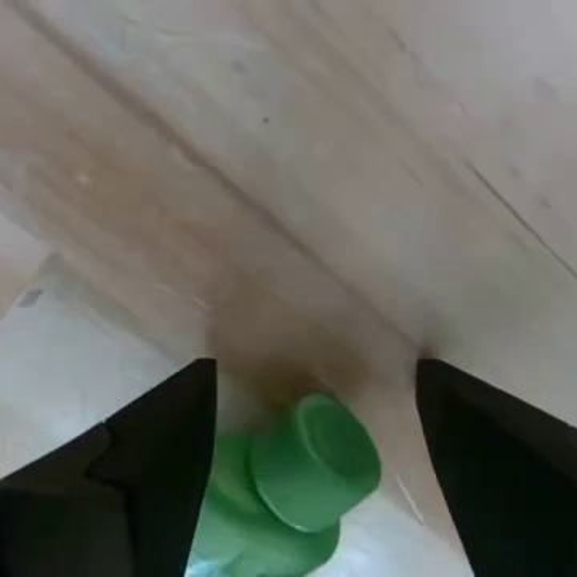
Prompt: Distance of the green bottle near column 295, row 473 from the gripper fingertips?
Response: 2.0 cm away.

